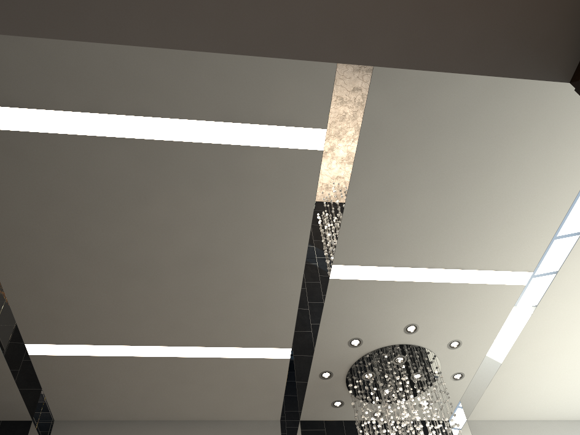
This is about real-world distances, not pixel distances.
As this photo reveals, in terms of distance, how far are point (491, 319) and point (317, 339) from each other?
2.18 m

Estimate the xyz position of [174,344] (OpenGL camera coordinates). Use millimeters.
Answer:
(-1418, -1539, -6335)

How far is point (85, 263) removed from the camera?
5.54 metres

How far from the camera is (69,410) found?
694 centimetres

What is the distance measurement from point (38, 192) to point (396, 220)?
11.3 ft

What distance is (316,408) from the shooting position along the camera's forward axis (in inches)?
288

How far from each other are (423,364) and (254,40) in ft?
20.0

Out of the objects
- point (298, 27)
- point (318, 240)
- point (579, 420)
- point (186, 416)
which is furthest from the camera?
point (579, 420)

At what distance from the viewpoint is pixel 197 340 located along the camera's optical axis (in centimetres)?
631

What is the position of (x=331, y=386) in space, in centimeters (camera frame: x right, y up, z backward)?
(58, -231, -703)

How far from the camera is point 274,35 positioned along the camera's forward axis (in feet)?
4.28

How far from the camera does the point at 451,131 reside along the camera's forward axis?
5.02 metres

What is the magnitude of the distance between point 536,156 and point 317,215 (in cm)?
211

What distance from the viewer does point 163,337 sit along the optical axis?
6.25 meters

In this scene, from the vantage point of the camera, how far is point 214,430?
717 cm

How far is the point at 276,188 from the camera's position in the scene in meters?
5.21

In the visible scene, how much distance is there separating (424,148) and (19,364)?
5312 mm

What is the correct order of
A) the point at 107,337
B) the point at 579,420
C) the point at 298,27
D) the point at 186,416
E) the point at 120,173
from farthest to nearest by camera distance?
the point at 579,420 → the point at 186,416 → the point at 107,337 → the point at 120,173 → the point at 298,27

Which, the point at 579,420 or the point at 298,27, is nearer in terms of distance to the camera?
the point at 298,27

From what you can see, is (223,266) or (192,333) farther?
(192,333)

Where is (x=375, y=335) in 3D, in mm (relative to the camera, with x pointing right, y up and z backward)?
(1068, -1457, -6491)

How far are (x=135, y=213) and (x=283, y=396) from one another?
3404 mm

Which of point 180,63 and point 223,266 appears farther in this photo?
point 223,266
